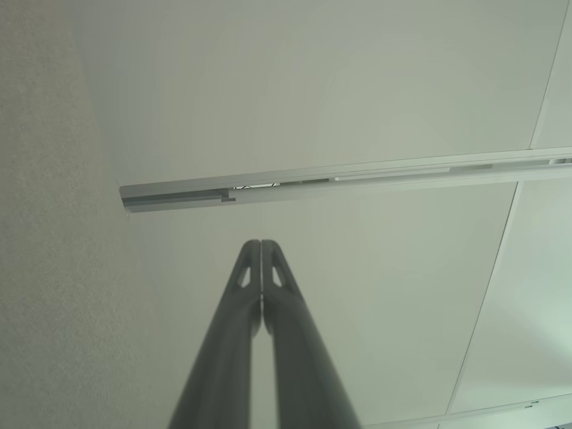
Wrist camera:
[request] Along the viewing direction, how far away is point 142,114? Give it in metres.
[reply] 0.579 m
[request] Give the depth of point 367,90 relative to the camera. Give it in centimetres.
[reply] 60.8 cm
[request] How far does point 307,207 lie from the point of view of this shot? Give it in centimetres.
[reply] 72.2 cm
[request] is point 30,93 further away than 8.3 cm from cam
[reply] yes
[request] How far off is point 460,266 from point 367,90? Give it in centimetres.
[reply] 55.3 cm
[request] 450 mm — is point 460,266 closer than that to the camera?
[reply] no
